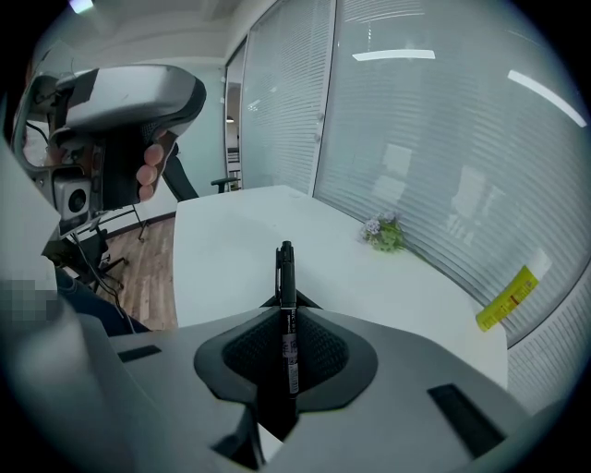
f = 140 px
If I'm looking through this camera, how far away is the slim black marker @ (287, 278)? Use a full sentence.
The camera depth at the slim black marker @ (287, 278) is 10.9 centimetres.
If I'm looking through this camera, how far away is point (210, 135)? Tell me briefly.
The camera depth at point (210, 135) is 159.2 centimetres.
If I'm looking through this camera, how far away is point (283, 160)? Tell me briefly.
The camera depth at point (283, 160) is 79.9 centimetres.
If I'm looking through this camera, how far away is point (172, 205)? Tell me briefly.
The camera depth at point (172, 205) is 191.4 centimetres.
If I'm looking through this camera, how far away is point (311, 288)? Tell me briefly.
The camera depth at point (311, 288) is 25.5 centimetres.
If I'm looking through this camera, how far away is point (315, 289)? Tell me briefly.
The camera depth at point (315, 289) is 25.3 centimetres.
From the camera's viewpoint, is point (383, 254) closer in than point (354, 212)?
yes
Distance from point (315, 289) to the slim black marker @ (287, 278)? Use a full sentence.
The estimated distance from point (315, 289) to the slim black marker @ (287, 278) is 16.4 centimetres.
